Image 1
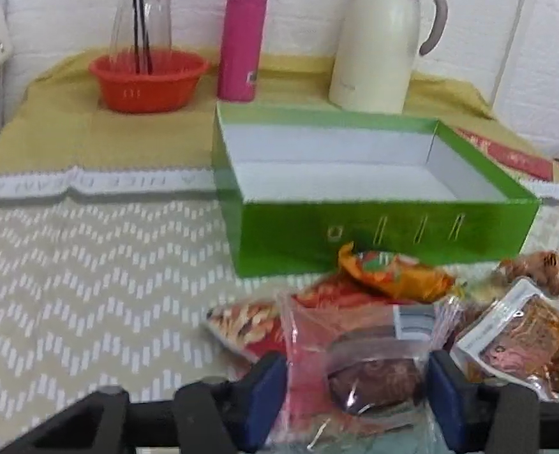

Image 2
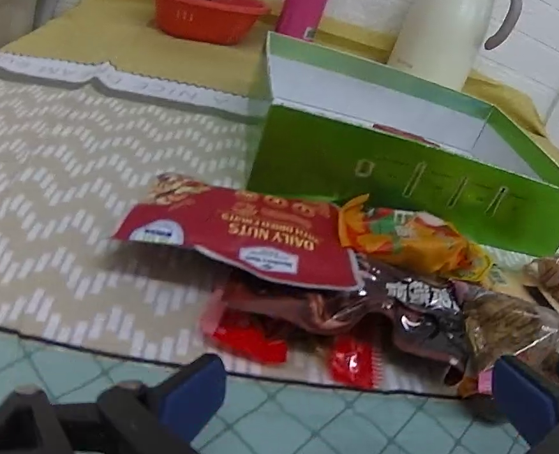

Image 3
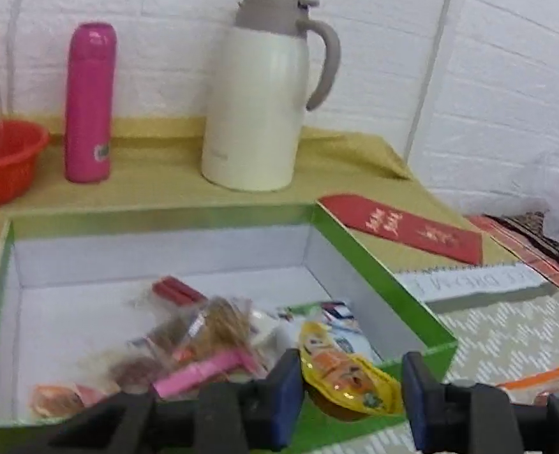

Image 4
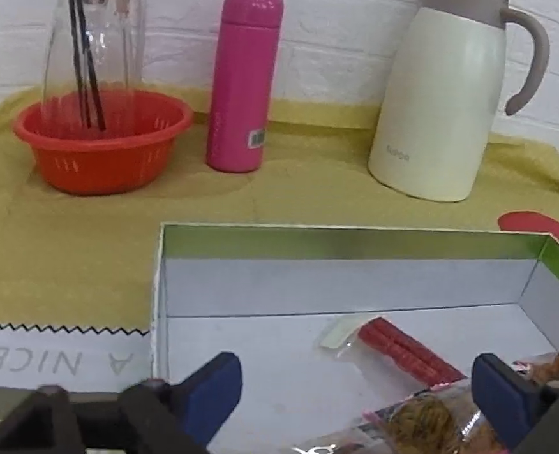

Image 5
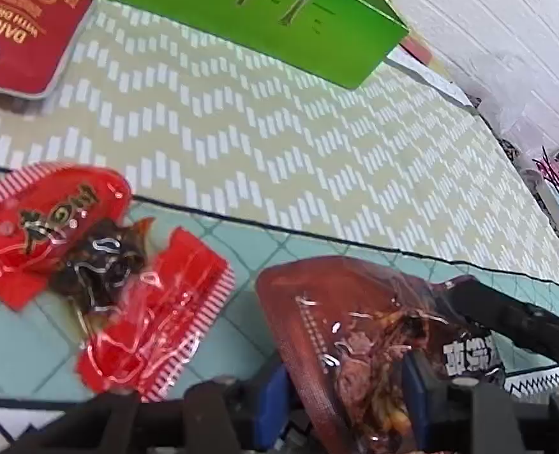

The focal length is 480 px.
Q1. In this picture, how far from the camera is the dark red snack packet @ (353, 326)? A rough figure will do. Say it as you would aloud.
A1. sixteen centimetres

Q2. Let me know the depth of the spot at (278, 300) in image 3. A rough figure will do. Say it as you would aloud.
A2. forty-two centimetres

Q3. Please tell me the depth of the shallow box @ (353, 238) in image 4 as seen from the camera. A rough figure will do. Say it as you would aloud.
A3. twenty-nine centimetres

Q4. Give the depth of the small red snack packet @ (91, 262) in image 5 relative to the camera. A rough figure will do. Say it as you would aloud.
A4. fourteen centimetres

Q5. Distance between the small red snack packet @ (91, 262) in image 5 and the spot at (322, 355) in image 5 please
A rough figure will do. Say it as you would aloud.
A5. eight centimetres

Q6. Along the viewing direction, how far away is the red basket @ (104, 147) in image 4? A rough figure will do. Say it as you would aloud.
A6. thirty-eight centimetres

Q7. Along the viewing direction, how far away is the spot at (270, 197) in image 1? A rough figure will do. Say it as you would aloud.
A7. forty-nine centimetres

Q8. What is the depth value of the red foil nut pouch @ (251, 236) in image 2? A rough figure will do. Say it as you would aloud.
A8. twenty-five centimetres

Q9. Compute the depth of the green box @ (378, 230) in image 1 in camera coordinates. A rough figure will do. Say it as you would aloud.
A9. thirty-eight centimetres

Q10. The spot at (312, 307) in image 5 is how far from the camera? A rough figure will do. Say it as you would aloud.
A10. sixteen centimetres

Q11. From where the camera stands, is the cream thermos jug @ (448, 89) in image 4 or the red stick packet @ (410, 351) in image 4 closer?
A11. the red stick packet

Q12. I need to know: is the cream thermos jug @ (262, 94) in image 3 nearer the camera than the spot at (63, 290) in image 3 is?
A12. no

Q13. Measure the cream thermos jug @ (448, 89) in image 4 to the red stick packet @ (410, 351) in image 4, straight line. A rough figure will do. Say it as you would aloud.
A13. thirty-two centimetres

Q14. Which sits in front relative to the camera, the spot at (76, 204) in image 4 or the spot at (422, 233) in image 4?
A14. the spot at (422, 233) in image 4

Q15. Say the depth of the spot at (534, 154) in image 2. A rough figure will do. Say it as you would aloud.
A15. forty-three centimetres

